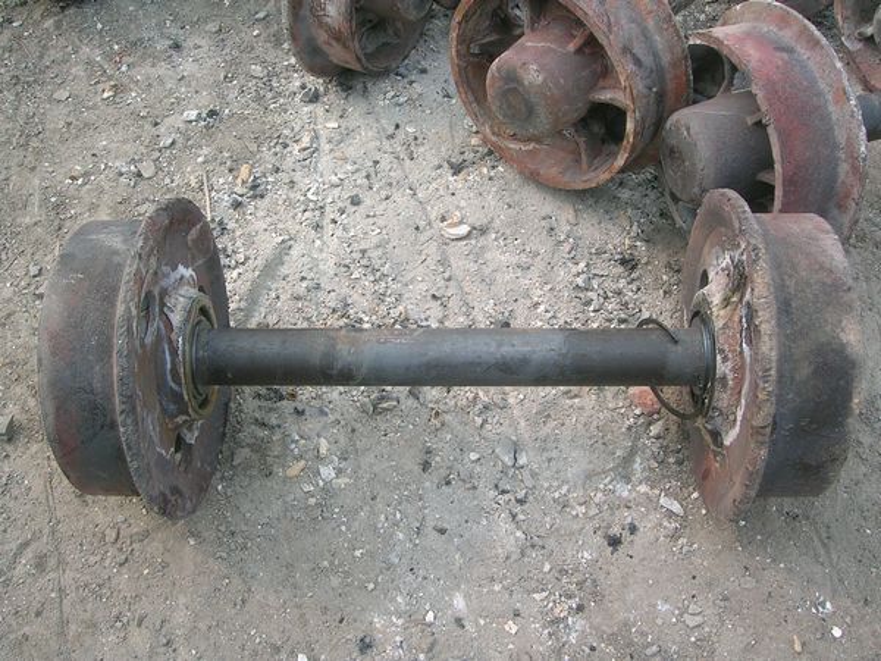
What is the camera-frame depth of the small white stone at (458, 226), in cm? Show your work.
Edge pixels: (441, 233), (462, 215)
Real size across the line of sight ≈ 4.0 cm
Size in the image = √((462 - 441)² + (233 - 215)²) = 28 px
Focal length ≈ 890 px
Distance = focal length × real size / size in the image = 890 × 4.0 / 28 = 127.1 cm
